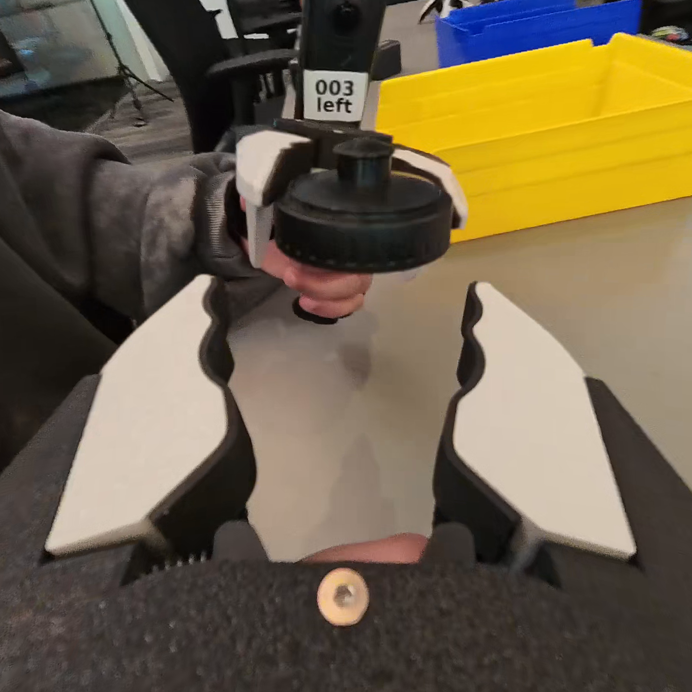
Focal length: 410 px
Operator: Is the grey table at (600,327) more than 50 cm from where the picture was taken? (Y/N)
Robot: N.
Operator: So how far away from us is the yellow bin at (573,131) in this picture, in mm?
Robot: 314 mm.
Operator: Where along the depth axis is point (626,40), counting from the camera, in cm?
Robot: 42.9 cm.
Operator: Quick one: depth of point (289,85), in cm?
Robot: 90.7 cm.
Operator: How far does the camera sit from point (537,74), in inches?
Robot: 18.2 in.
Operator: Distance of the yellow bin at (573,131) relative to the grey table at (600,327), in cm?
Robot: 15.8 cm.
